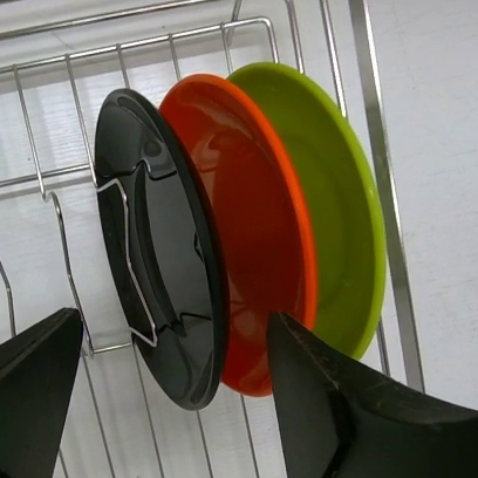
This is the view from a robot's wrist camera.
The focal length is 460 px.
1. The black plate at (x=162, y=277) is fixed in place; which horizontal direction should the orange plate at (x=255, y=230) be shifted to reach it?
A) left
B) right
A)
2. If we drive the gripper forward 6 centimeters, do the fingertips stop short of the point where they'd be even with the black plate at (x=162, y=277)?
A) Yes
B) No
B)
